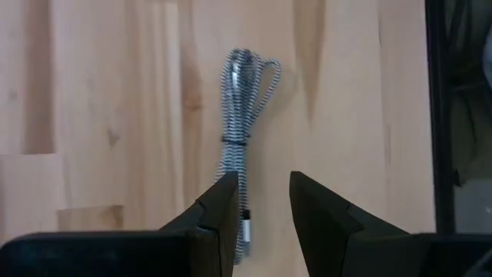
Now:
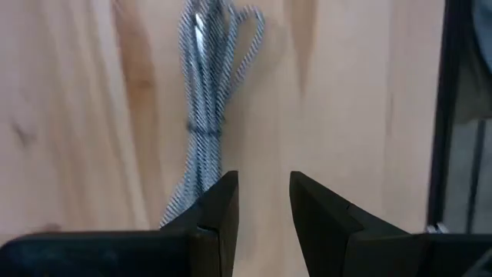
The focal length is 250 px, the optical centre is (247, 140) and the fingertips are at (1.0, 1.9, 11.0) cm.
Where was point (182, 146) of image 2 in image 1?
[217, 155]
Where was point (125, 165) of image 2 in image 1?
[174, 166]
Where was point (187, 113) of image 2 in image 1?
[222, 130]
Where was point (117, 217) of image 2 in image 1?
[163, 206]
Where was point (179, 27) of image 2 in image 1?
[221, 71]
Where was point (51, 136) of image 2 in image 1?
[129, 139]
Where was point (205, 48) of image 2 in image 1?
[238, 85]
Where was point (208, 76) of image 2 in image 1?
[239, 104]
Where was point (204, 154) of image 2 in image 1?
[233, 159]
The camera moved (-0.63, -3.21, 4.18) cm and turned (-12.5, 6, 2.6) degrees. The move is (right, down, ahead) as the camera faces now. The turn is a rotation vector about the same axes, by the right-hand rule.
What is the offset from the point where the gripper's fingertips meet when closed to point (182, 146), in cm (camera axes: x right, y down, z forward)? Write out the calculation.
Same point in image 1: (217, 155)
Lens distortion: small
With the camera's turn undone = (217, 155) rotated by (12.5, -6, -2.6) degrees = (189, 102)
Disparity in y = 102 - 146 = -44 px
Pixels from centre = 102 - 140 = -38 px
Depth = (focal length · move down - pixels from centre · move ahead) / disparity = (250 · (-3.21) - (-38) · 4.18) / (-44) = (-802.5 - (-158.84)) / (-44) = -643.66 / (-44) = 14.6 cm
Right of the camera = (x - centre x) · depth / focal length = (182 - 247) · 14.6 / 250 = -3.8 cm
Down from the camera = (y - centre y) · depth / focal length = (146 - 140) · 14.6 / 250 = 0.4 cm
Offset = (right, down, depth) - fingertips = (-3.8, 0.4, 14.6) - (1.0, 1.9, 11.0) = (-4.8, -1.5, 3.6) cm
Between the fingers? no
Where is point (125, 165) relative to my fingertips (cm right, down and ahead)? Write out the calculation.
Same point in image 1: (174, 166)
Lens distortion: small
With the camera's turn undone = (174, 166) rotated by (12.5, -6, -2.6) degrees = (145, 115)
Disparity in y = 115 - 165 = -50 px
Pixels from centre = 115 - 140 = -25 px
Depth = (focal length · move down - pixels from centre · move ahead) / disparity = (250 · (-3.21) - (-25) · 4.18) / (-50) = (-802.5 - (-104.5)) / (-50) = -698 / (-50) = 14.0 cm
Right of the camera = (x - centre x) · depth / focal length = (125 - 247) · 14.0 / 250 = -6.8 cm
Down from the camera = (y - centre y) · depth / focal length = (165 - 140) · 14.0 / 250 = 1.4 cm
Offset = (right, down, depth) - fingertips = (-6.8, 1.4, 14.0) - (1.0, 1.9, 11.0) = (-7.8, -0.5, 3.0) cm
Between the fingers? no
